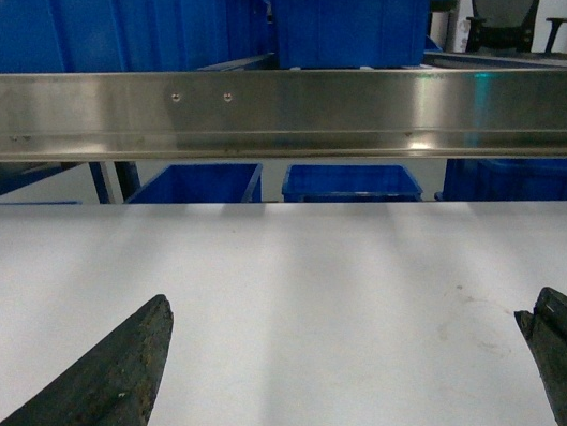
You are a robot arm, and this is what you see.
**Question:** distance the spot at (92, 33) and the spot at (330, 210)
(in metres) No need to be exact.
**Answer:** 0.33 m

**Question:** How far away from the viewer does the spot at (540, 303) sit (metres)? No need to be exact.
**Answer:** 0.10 m

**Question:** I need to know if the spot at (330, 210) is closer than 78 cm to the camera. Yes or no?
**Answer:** yes

